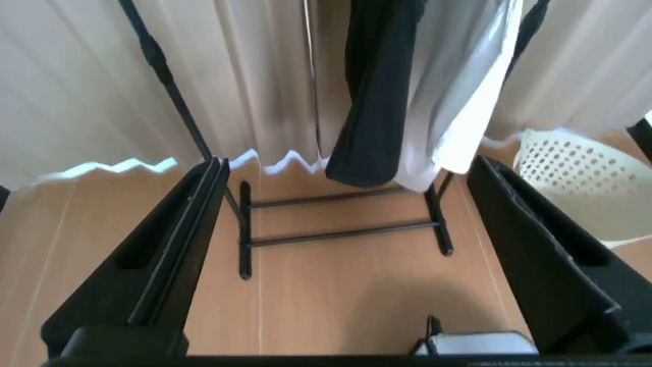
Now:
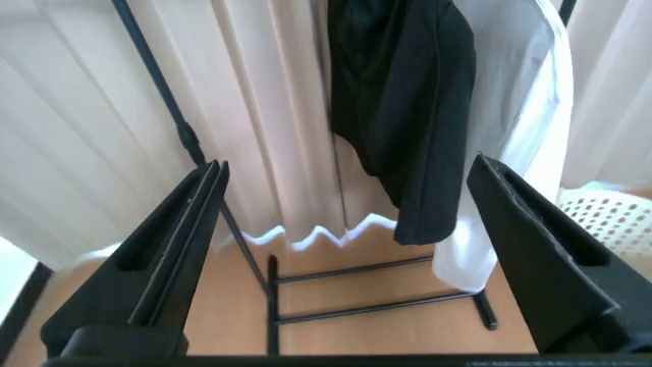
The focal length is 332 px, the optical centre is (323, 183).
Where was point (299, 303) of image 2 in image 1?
[270, 228]
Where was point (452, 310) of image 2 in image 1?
[414, 237]
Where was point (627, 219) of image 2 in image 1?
[581, 162]
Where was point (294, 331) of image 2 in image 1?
[266, 253]
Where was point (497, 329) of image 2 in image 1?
[452, 255]
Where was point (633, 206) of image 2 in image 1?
[590, 150]
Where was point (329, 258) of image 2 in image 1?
[301, 184]
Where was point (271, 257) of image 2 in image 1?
[243, 183]
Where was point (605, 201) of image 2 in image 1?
[566, 144]
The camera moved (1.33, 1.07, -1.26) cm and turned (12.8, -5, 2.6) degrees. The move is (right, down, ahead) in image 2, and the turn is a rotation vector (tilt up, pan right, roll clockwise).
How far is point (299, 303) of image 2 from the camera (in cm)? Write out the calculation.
In image 1: (270, 228)
Lens distortion: small
Without the rotation = (270, 228) rotated by (-12.8, 5, -2.6) degrees = (301, 308)
Disparity in y = 308 - 303 = 5 px, too small to triangulate
Estimated depth ≈ 132.0 cm
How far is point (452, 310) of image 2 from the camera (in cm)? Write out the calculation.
In image 1: (414, 237)
Lens distortion: small
Without the rotation = (414, 237) rotated by (-12.8, 5, -2.6) degrees = (458, 315)
Disparity in x = 458 - 452 = 6 px, too small to triangulate
Estimated depth ≈ 121.3 cm
